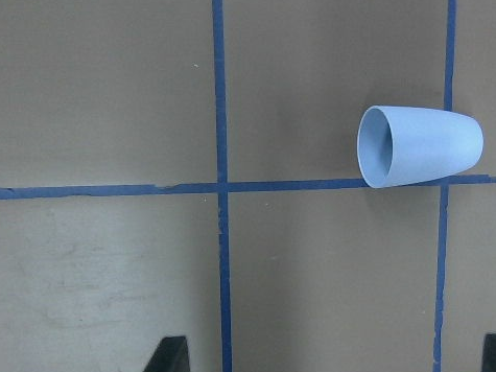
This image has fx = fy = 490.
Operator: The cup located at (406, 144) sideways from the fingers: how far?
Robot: 7.7 cm right
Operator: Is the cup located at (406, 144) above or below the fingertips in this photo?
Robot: above
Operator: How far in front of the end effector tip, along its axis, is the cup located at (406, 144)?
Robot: 29.3 cm
